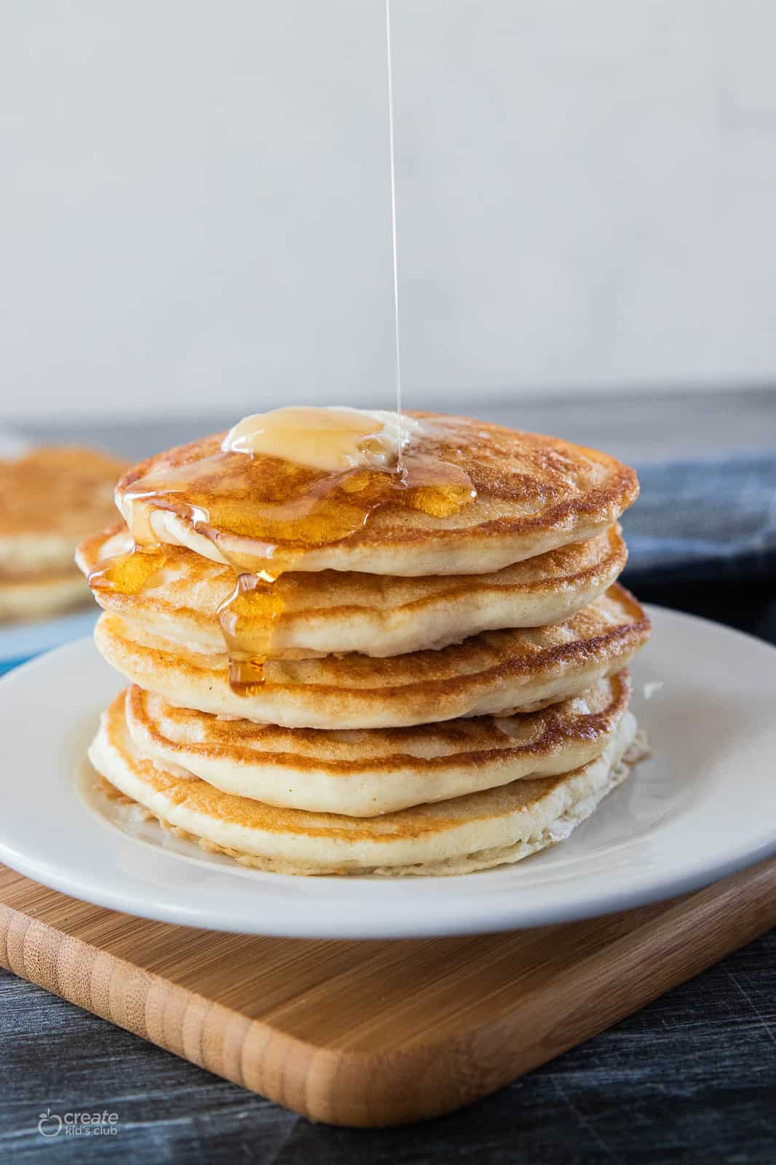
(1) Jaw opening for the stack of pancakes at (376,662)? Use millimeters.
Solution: About 111mm
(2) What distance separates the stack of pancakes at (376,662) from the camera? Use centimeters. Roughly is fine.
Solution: About 40cm
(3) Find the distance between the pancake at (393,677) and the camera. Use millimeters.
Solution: About 395mm
